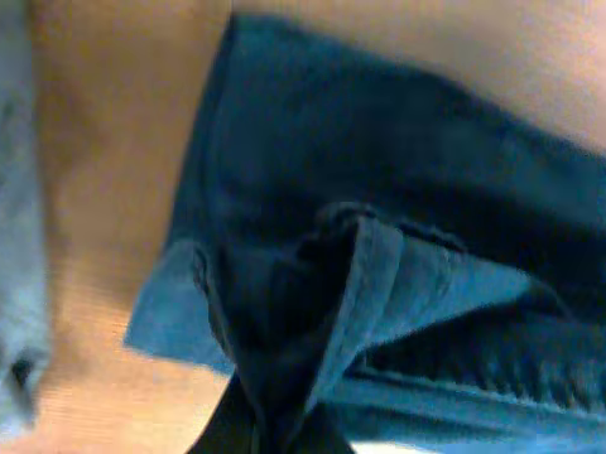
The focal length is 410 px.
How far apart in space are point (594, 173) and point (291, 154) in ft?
0.989

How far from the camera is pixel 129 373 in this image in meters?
0.237

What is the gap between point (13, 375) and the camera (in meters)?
0.201

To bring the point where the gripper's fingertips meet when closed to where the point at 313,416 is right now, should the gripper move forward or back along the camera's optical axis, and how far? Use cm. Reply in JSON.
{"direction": "back", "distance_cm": 3.0}

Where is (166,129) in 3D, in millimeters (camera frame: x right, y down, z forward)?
(-88, -62, 256)

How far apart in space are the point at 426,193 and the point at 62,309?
269mm

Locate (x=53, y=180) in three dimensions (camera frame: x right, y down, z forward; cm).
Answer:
(-14.6, -2.7, 22.9)

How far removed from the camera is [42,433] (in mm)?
217

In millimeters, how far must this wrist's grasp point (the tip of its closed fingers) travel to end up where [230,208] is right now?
185

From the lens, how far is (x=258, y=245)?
0.272 metres

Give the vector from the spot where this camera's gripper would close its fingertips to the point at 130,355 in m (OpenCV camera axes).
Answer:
(-0.096, 0.043, 0.143)

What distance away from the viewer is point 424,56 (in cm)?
33.9

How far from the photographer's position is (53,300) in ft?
0.735

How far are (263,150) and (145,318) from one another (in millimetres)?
134

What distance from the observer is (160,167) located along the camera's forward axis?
253 millimetres

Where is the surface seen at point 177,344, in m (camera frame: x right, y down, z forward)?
(-0.076, 0.071, 0.243)

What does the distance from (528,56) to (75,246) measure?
0.406 meters

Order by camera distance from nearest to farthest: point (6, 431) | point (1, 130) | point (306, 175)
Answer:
point (6, 431), point (1, 130), point (306, 175)

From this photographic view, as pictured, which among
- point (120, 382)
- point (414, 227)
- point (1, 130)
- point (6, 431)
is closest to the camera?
point (6, 431)

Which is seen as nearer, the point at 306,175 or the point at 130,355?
the point at 130,355

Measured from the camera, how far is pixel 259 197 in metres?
0.278

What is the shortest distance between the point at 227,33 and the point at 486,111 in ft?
0.741

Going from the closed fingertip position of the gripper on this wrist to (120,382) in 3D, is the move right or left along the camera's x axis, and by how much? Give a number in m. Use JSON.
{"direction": "left", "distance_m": 0.101}

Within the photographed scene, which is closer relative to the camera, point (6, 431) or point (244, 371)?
point (244, 371)

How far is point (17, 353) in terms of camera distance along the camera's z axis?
0.205 m

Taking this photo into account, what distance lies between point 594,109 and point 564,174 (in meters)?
0.083

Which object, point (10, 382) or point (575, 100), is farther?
point (575, 100)
